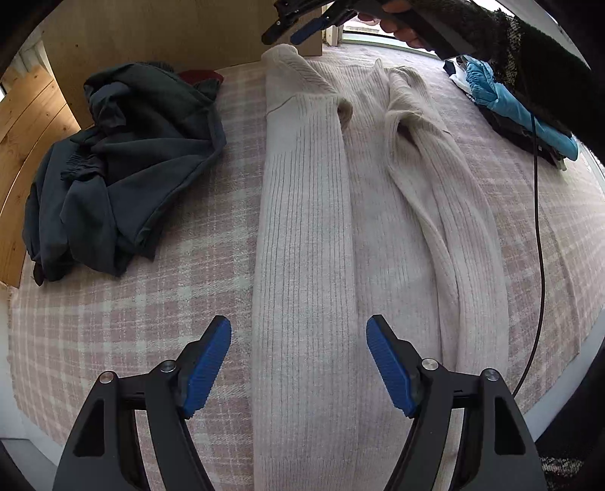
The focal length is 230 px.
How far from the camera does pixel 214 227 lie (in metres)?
0.19

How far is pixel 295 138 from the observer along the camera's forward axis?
0.619 feet

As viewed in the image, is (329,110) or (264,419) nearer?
(264,419)

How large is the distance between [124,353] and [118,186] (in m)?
0.15

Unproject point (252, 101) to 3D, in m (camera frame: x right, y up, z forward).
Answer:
(-0.065, 0.215, 0.270)

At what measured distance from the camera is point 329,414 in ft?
0.36

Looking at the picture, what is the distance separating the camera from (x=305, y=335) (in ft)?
0.42

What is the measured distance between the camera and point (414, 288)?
0.503ft

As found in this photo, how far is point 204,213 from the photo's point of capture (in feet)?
0.65

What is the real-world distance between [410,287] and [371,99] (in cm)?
25.0

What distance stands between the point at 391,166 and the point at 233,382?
216mm

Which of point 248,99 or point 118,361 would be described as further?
point 248,99

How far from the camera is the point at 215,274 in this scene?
176 mm

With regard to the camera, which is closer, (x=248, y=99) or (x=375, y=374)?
(x=375, y=374)

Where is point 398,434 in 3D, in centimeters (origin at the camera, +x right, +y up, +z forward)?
(6.9, -12.4, 11.4)

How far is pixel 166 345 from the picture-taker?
0.509ft

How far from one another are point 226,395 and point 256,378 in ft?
0.14

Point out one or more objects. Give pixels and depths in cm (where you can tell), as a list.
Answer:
- checked pink blanket (197, 241): 18.7 cm
- dark knitted sleeve (503, 41)
- bright blue garment (507, 101)
- thin black cable (537, 227)
- cream ribbed sweater (306, 211): 15.9 cm
